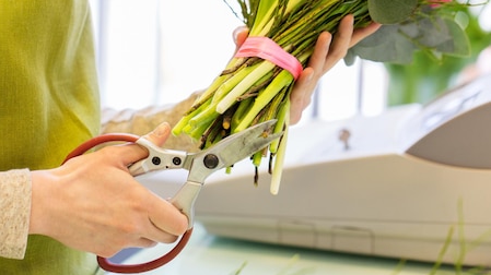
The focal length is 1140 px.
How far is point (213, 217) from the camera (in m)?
1.223
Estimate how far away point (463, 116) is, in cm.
108.7
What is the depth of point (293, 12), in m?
0.921
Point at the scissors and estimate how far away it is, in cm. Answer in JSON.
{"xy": [193, 181], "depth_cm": 87.6}
